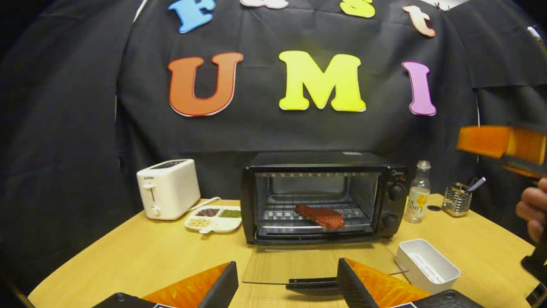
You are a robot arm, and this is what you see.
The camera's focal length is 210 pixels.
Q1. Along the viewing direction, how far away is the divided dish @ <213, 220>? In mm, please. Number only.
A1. 510

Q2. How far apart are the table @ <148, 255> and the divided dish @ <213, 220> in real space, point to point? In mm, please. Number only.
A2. 210

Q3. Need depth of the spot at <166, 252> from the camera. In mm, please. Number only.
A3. 363

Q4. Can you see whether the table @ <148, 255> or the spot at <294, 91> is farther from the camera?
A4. spot at <294, 91>

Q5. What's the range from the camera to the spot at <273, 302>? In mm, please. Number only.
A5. 241

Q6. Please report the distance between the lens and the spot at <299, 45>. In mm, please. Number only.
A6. 772

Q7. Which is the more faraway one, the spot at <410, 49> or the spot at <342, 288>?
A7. spot at <410, 49>

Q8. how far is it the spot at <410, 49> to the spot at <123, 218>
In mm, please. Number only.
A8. 1532

